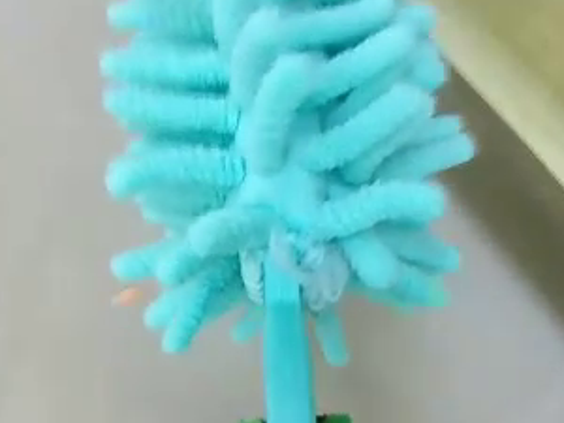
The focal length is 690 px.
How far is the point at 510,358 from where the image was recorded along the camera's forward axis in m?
0.36

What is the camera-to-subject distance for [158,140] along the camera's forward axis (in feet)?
0.49

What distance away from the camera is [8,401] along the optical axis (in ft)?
1.41

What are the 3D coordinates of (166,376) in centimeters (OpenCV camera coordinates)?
(-7.1, 10.1, 40.7)

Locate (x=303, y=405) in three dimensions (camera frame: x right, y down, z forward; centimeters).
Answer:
(0.4, 3.7, 12.6)

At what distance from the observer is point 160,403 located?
40.6 cm

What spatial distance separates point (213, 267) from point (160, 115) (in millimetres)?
35

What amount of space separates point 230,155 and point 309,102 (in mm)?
20

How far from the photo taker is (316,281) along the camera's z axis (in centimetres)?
13.6

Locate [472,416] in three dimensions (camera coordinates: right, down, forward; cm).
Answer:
(10.8, 11.4, 36.4)

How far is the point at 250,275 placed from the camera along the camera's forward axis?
5.51 inches

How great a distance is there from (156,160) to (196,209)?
1.3 cm

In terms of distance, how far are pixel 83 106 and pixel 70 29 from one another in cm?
6.2

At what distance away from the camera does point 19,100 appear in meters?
0.46

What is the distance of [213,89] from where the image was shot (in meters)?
0.15

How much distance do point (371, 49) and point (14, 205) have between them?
374mm

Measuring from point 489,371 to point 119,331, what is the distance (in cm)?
22.6

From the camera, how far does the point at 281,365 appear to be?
0.425 feet
